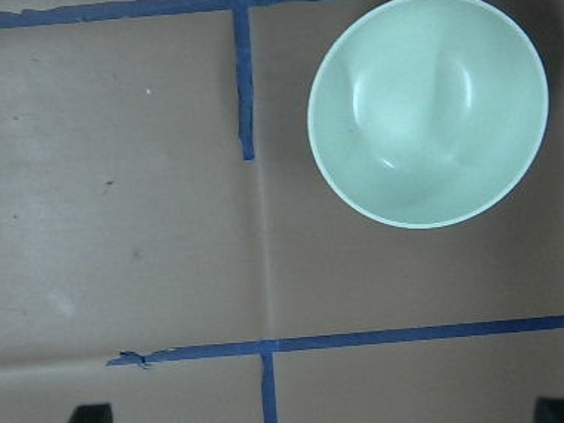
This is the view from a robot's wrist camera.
Estimate the camera's range to the green bowl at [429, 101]. 43.1 cm.
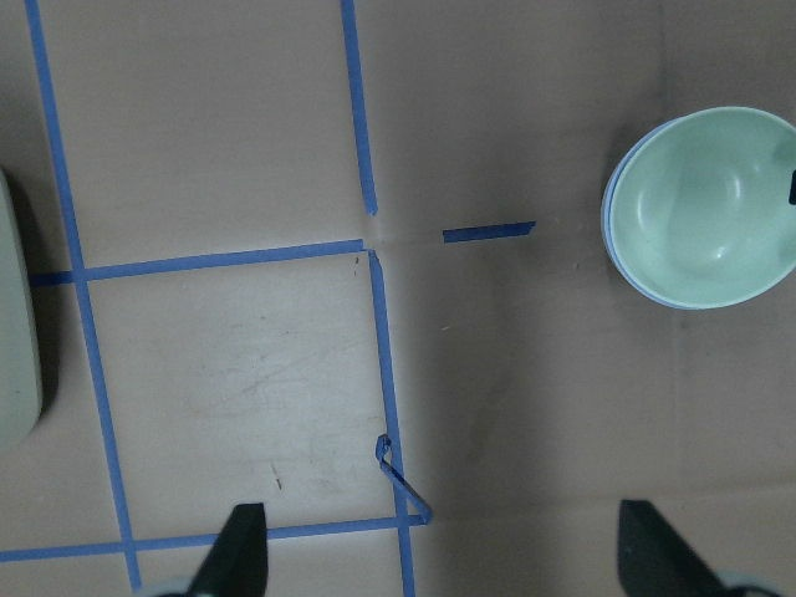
Estimate the camera's range to the green bowl at [700, 198]. 43.2 cm.
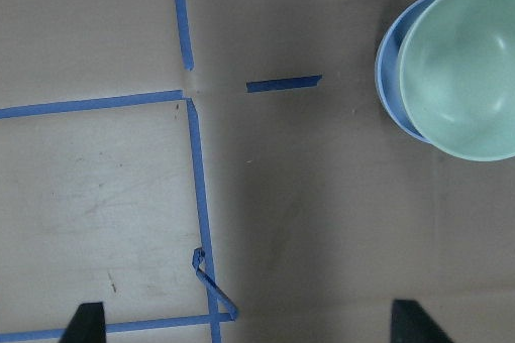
Estimate the camera's range to the green bowl at [467, 54]. 43.1 cm.
